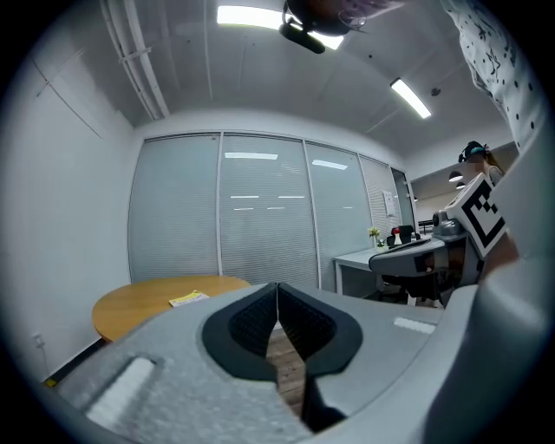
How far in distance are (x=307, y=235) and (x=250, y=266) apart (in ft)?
2.526

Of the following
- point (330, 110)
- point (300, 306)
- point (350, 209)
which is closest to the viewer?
point (300, 306)

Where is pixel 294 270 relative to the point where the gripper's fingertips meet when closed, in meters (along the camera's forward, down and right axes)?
(1.358, 0.545, 0.185)

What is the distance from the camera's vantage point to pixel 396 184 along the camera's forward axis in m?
2.551

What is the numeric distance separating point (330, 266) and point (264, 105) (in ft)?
8.880

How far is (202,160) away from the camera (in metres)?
1.386

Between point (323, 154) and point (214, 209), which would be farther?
point (323, 154)

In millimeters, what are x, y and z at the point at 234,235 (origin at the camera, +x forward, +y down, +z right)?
(1353, 166, -461)

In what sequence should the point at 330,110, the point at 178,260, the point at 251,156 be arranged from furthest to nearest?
1. the point at 330,110
2. the point at 251,156
3. the point at 178,260

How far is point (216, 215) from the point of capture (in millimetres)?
1326

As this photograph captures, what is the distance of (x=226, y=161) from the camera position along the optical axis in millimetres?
1461

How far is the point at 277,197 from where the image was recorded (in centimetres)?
156.2

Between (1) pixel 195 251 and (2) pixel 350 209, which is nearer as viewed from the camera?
(1) pixel 195 251

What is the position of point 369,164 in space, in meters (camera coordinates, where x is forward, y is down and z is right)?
(2.217, -1.125, 1.856)

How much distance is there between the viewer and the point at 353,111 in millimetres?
2380

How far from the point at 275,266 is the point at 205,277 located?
2.426ft

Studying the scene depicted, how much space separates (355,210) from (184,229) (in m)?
2.316

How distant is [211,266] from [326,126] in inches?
113.02

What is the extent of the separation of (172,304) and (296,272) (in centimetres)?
124.7

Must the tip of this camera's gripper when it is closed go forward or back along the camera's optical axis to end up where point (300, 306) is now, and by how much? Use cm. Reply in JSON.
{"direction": "back", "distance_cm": 2.9}

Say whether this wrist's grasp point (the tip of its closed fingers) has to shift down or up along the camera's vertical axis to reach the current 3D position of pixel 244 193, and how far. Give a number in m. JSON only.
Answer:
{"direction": "up", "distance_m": 0.353}

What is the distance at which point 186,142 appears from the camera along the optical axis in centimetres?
136.0

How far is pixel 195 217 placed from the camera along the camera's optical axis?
4.175 feet

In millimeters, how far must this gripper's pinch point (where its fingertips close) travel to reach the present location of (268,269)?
1376

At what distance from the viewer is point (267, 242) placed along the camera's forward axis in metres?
1.440

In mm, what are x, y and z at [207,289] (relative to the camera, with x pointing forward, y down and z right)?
(801, 491, -496)

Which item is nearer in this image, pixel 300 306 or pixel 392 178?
pixel 300 306
